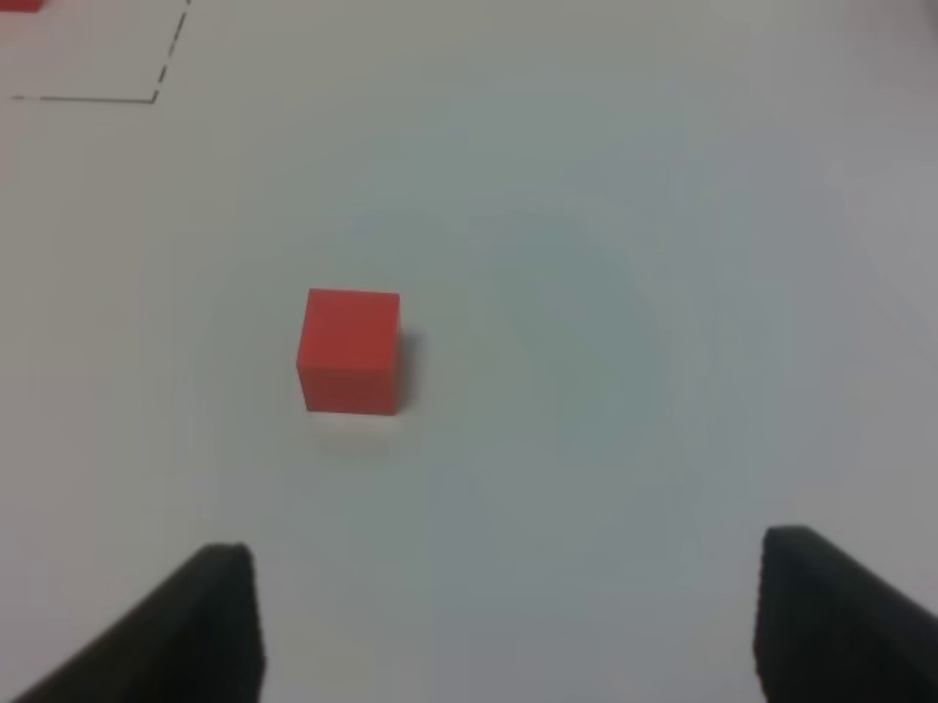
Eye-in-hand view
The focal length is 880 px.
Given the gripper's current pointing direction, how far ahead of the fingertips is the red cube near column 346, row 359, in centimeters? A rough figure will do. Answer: 25 centimeters
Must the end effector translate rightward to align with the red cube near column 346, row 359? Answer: nope
